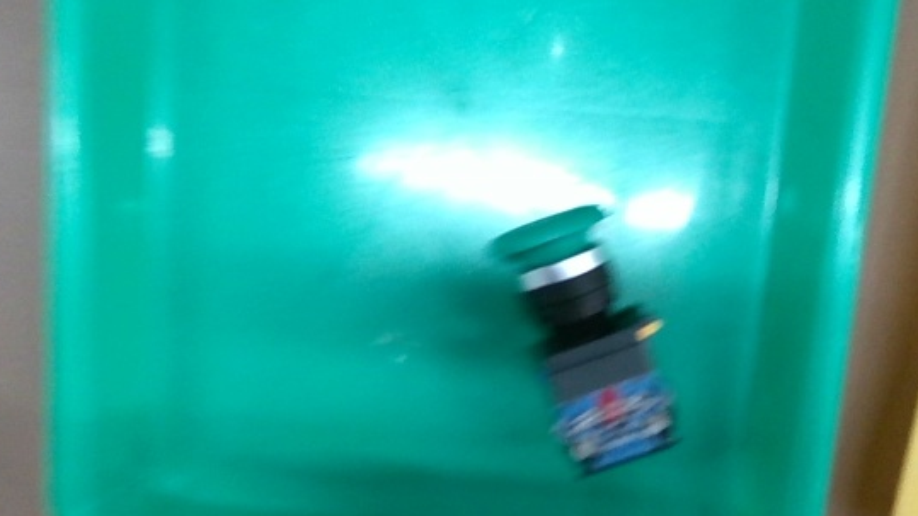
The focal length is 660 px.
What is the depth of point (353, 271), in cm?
22.6
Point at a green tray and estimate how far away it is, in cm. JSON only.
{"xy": [288, 246], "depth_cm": 22.6}
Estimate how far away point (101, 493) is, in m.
0.223
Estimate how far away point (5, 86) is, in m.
0.225
